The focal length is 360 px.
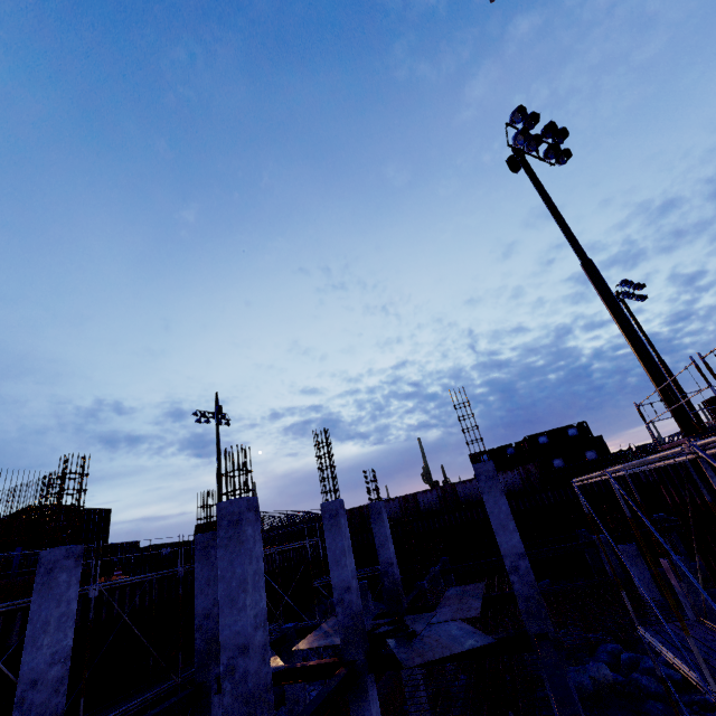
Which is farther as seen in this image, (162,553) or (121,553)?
(162,553)

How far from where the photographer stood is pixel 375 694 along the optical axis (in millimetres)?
9781

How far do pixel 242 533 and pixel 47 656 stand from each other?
17.0ft

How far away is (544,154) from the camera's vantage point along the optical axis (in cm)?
1295

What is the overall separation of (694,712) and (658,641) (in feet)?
17.6

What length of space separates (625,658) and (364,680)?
12.1 m

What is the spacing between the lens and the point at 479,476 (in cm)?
1044

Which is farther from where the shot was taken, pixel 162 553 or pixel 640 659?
pixel 162 553

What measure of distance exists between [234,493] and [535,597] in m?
7.91

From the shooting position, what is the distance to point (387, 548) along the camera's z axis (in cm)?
1515

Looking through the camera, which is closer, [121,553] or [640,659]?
[640,659]

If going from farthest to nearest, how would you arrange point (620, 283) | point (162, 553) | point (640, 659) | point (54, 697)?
1. point (162, 553)
2. point (620, 283)
3. point (640, 659)
4. point (54, 697)

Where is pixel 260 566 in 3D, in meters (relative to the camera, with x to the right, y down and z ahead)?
(-1.93, 4.12, 7.07)

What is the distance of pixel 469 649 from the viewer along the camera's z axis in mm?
8695

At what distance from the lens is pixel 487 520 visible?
3138cm

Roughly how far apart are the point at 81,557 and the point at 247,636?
540 cm

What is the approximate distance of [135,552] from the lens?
26609 millimetres

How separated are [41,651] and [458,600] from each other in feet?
41.2

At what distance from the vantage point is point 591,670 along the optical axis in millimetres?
12266

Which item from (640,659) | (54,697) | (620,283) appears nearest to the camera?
(54,697)

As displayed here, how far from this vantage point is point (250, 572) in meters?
6.75

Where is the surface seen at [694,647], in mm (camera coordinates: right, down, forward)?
(6236, 5364, 6641)

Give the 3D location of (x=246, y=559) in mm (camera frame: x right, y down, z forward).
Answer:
(-2106, 3821, 6773)
